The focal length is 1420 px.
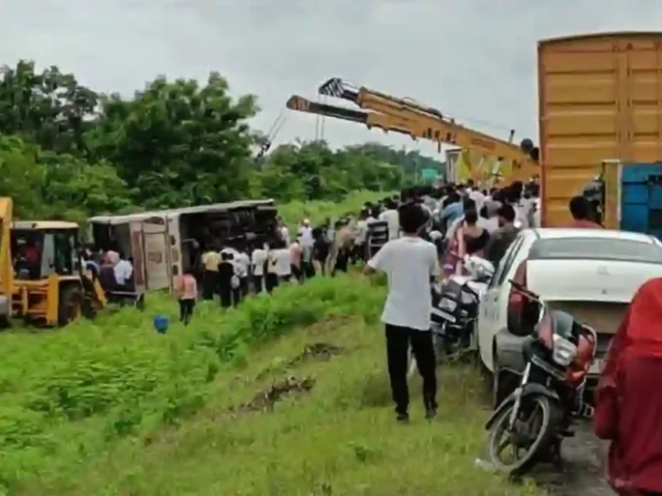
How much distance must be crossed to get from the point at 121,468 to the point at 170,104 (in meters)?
34.3

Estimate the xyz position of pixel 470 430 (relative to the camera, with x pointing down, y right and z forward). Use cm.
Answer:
(133, 102, 1032)

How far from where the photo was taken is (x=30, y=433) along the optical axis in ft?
53.6

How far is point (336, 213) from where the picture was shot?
50.6 m

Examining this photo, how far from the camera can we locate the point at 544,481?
8.96 meters

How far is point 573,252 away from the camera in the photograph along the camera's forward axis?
11.1m

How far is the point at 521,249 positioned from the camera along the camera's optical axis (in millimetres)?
11415

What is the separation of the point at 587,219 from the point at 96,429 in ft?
21.8

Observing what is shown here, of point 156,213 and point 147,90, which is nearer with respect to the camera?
point 156,213

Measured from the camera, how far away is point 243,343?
859 inches

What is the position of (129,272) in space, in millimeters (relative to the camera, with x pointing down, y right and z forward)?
(574, -4784, 33711)

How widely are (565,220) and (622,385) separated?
1284cm

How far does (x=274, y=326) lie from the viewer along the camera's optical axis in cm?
2221

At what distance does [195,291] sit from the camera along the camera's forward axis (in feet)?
91.0

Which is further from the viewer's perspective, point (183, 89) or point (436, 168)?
point (436, 168)

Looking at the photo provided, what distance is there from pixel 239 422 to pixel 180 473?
2.38m

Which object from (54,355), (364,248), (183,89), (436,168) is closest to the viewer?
(54,355)

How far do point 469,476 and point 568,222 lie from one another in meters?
8.70

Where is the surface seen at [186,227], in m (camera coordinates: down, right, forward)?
(-0.53, -3.78, 37.11)

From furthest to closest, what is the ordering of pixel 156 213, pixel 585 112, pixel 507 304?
pixel 156 213 → pixel 585 112 → pixel 507 304

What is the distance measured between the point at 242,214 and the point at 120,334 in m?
13.0

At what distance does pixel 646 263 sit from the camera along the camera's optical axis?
10903 mm

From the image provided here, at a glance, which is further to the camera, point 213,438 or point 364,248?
point 364,248
